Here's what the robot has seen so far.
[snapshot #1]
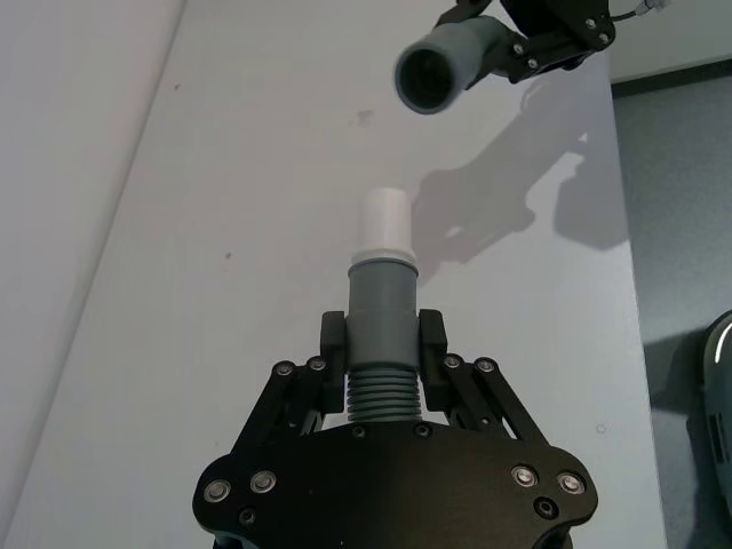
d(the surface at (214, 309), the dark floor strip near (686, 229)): 106 centimeters
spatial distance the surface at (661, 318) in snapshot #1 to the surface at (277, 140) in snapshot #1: 92 centimeters
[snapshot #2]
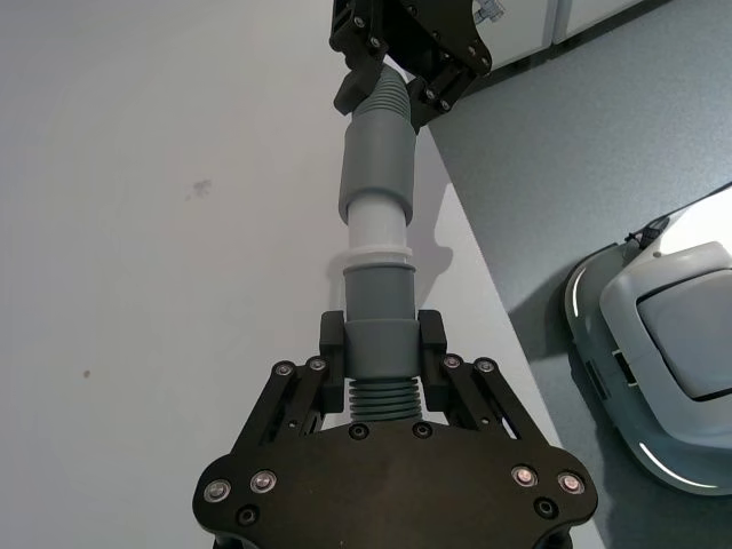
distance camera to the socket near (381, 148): 19 centimeters
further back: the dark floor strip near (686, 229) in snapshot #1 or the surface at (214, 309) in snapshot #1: the dark floor strip near (686, 229) in snapshot #1
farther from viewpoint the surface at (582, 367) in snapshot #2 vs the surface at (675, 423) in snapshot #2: the surface at (582, 367) in snapshot #2
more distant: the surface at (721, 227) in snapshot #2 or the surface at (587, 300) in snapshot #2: the surface at (587, 300) in snapshot #2
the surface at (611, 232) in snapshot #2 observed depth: 108 centimeters
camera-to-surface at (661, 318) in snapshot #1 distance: 95 centimeters
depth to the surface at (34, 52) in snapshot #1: 37 centimeters
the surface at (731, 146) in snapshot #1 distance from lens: 103 centimeters
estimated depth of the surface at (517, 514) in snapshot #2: 10 centimeters
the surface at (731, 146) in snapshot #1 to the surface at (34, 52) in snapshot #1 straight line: 131 centimeters
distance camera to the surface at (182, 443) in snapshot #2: 30 centimeters
